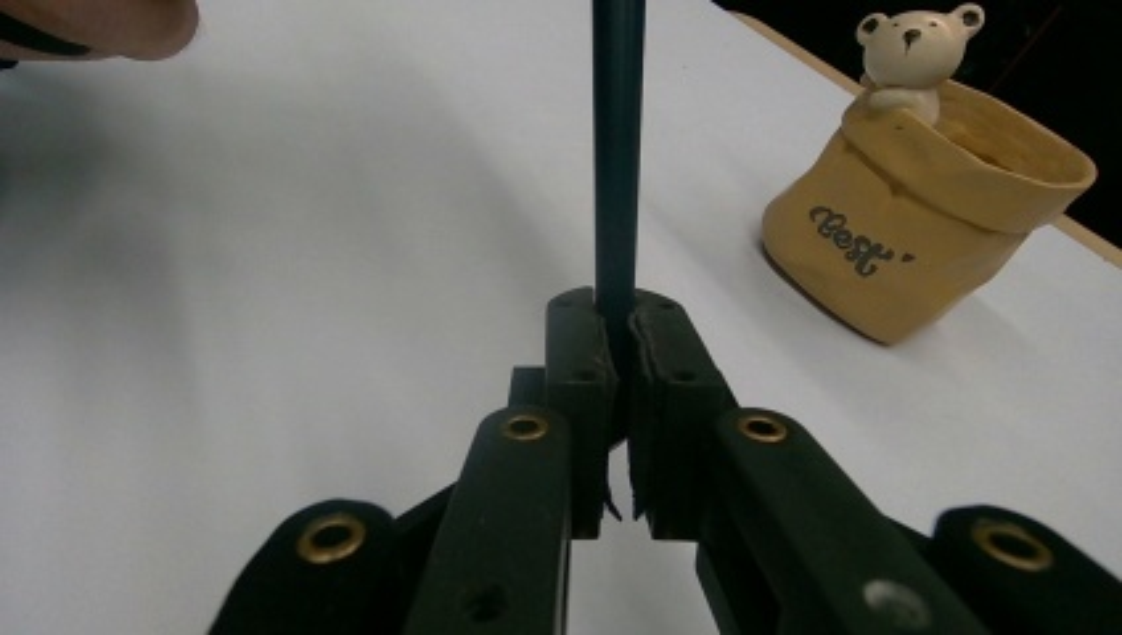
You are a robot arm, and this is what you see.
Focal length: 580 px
The longest visible dimension of the tan sack-shaped holder is 4 inches.
Edge to edge, the tan sack-shaped holder spans 3 inches.
From the lens, the tan sack-shaped holder is about 8 inches away.
